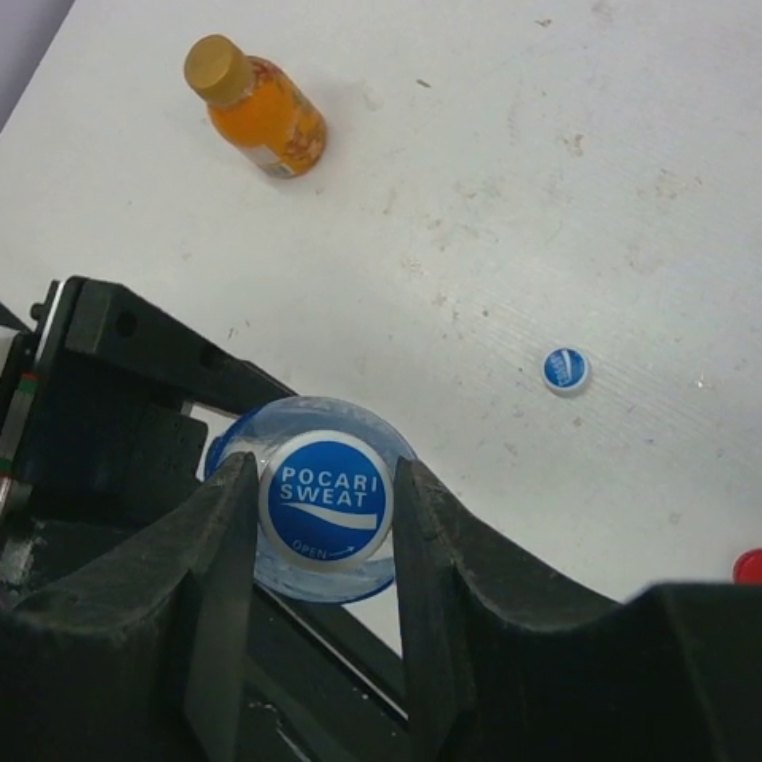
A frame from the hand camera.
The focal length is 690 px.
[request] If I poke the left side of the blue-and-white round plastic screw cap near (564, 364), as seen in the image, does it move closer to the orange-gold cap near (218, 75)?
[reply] no
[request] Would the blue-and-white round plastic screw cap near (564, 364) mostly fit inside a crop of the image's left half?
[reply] no
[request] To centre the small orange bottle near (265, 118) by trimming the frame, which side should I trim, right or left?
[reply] right
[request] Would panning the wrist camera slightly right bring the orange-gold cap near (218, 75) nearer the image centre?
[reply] no
